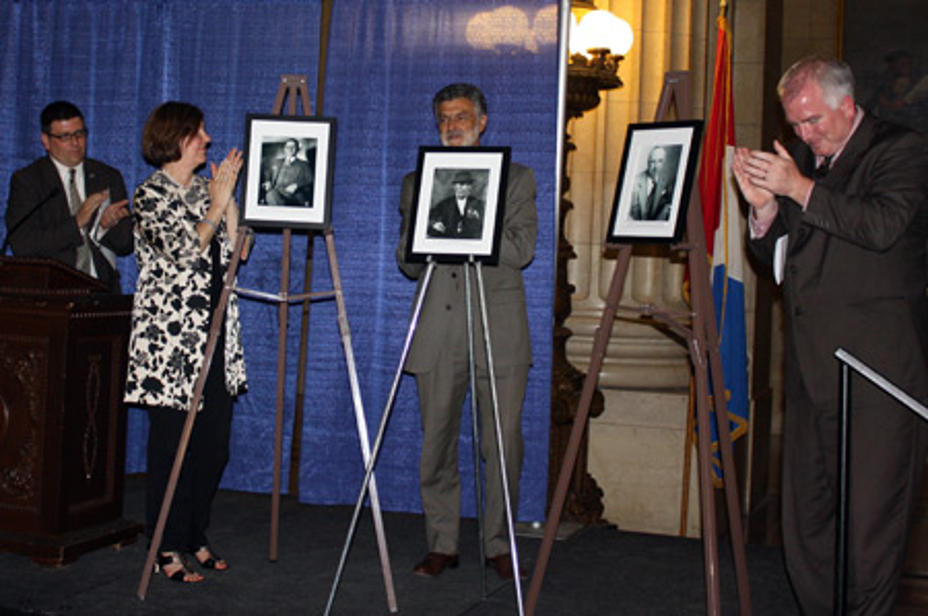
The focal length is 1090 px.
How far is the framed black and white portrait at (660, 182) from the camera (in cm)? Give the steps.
Opposite edges: (666, 121), (643, 244)
Physical size ≈ 37.3 cm
Size in the image = sqrt((666 - 643)^2 + (244 - 121)^2) = 125 px
Distance = focal length * physical size / size in the image = 1090 * 37.3 / 125 = 325.3 cm
